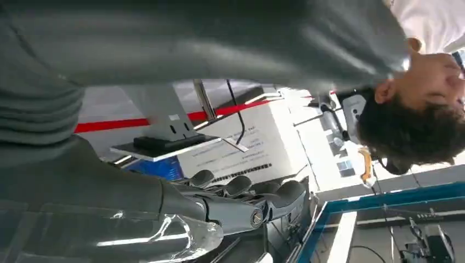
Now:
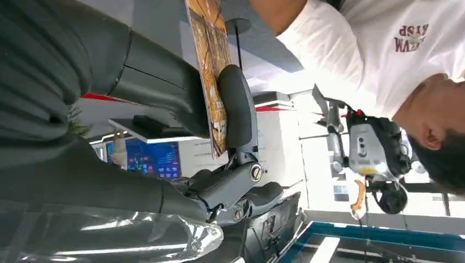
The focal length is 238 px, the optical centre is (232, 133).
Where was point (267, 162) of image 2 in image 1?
[269, 155]
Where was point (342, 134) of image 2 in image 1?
[336, 110]
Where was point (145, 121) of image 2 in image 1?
[146, 141]
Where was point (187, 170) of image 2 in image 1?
hidden
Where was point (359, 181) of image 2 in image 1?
[362, 150]
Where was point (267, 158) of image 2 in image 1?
[267, 151]
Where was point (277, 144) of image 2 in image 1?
[274, 136]
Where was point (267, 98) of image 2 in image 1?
[254, 94]
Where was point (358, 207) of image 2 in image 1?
[368, 175]
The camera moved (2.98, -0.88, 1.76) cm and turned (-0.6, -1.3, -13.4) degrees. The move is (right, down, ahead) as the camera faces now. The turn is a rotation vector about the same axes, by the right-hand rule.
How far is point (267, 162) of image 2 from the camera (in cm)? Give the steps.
In image 1: (269, 155)
Lens distortion: small
Without the rotation = (269, 155) rotated by (0.6, 1.3, 13.4) degrees = (269, 161)
Disparity in x = 269 - 267 = 2 px, too small to triangulate
Depth by eye: about 532.3 cm
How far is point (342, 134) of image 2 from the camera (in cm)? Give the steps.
In image 1: (336, 110)
Lens distortion: small
Without the rotation = (336, 110) rotated by (0.6, 1.3, 13.4) degrees = (345, 133)
Disparity in x = 345 - 342 = 3 px, too small to triangulate
Depth by eye: about 192.8 cm
